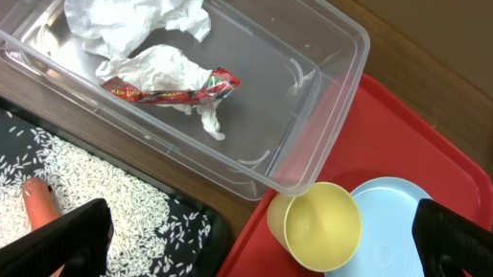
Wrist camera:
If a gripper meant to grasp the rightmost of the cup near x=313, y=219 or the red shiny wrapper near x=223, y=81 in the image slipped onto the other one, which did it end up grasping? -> the red shiny wrapper
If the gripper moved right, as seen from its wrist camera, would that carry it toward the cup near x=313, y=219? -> yes
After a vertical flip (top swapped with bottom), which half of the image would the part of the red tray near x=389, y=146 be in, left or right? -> right
